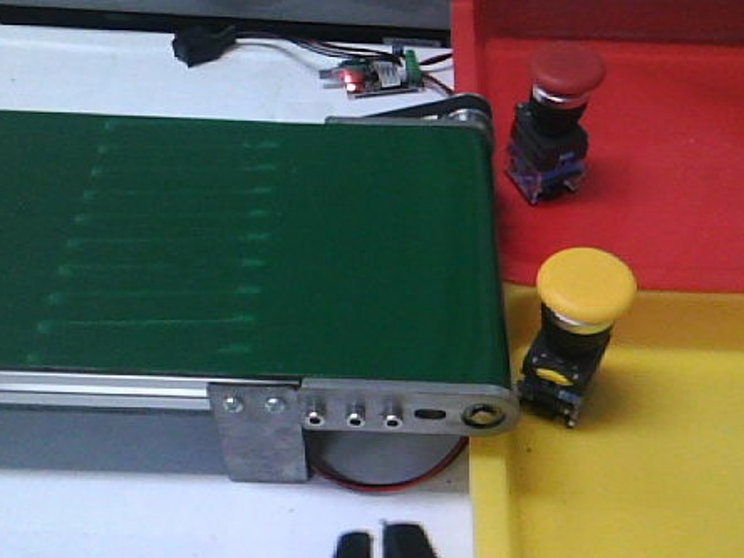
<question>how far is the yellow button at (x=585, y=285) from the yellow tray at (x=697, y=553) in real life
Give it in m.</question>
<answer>0.118 meters</answer>
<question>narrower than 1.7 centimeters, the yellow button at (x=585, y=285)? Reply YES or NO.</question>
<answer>NO</answer>
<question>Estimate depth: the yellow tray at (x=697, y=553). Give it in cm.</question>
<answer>33.4 centimeters</answer>
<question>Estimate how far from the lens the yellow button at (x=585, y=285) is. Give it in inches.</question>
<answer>12.5 inches</answer>
